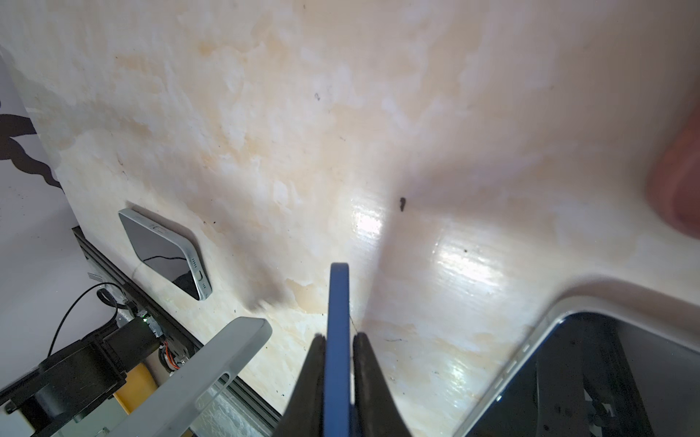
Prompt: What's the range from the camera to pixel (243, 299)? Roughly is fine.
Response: Around 24 centimeters.

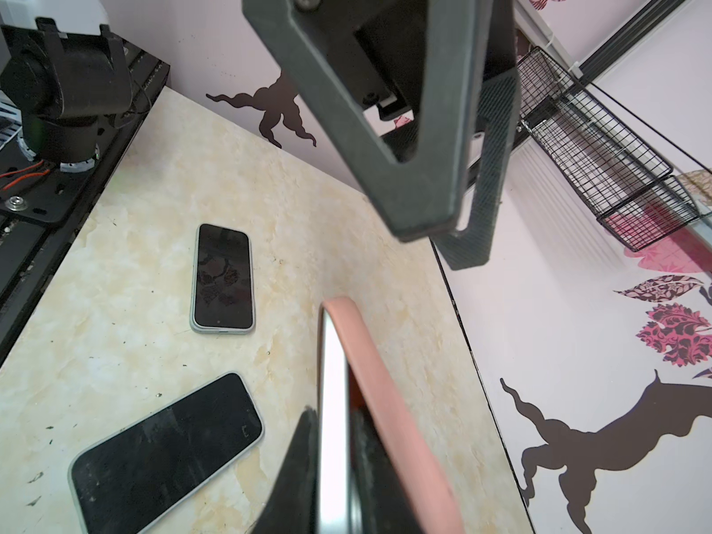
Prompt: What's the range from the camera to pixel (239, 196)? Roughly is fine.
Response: Around 49 centimeters.

